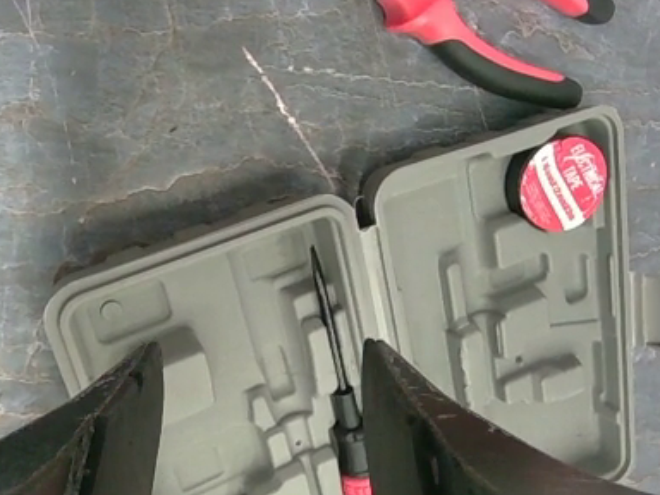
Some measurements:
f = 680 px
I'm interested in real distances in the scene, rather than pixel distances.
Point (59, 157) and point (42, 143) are 0.7 centimetres apart.
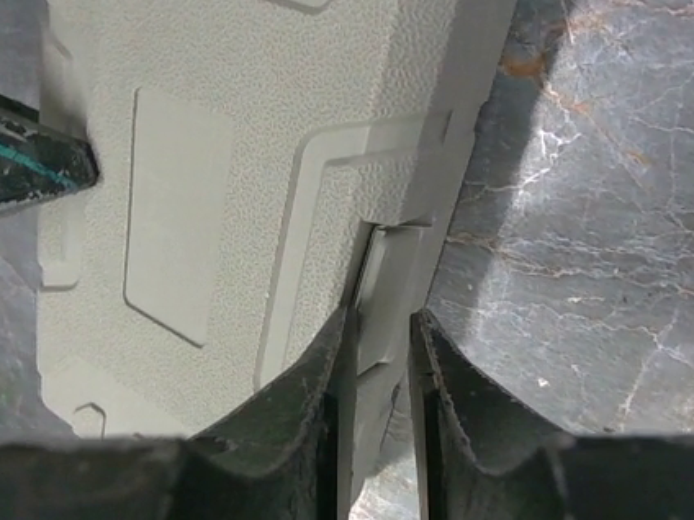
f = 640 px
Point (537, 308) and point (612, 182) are 4.0 centimetres apart.
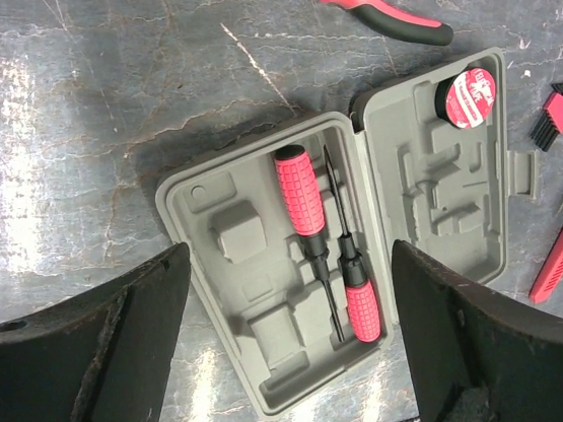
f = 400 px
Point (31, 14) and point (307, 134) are 14.3 centimetres apart.
